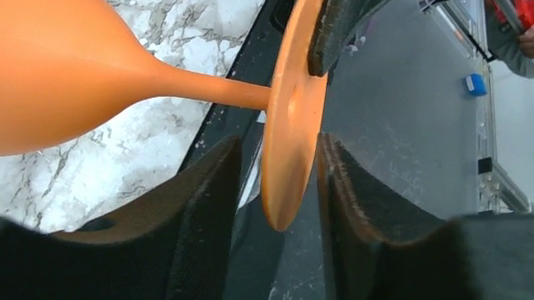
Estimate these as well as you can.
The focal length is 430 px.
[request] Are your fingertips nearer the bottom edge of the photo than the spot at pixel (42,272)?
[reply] no
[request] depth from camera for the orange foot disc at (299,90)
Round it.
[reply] 0.13 m
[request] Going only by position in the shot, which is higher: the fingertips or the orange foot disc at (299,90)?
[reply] the orange foot disc at (299,90)
